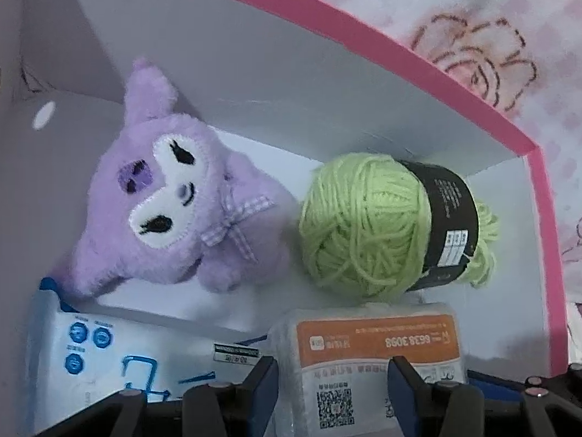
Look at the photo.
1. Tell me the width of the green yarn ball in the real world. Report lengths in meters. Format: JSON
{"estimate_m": 0.065}
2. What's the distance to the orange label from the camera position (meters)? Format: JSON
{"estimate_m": 0.178}
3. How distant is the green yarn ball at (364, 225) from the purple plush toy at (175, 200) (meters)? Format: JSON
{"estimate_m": 0.083}
